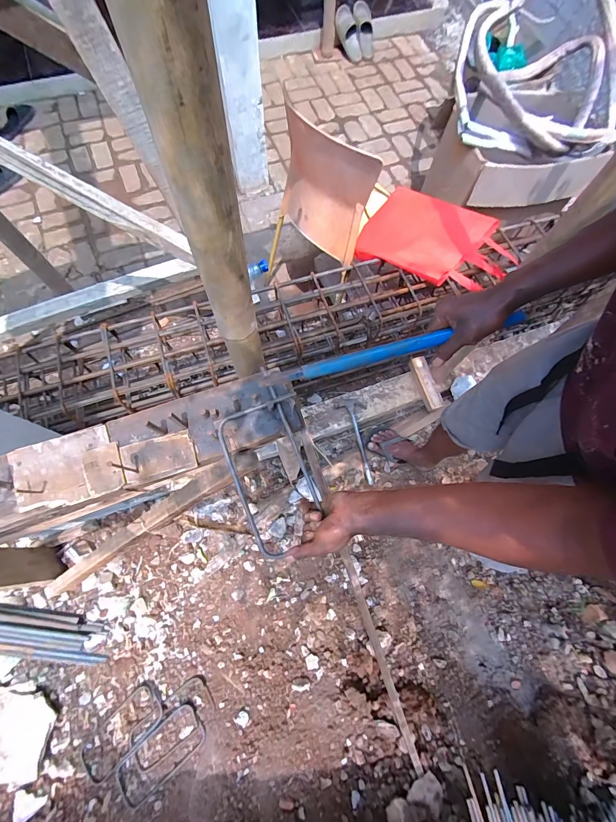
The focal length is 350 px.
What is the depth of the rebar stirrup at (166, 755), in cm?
97.9
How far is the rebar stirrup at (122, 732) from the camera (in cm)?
100.5
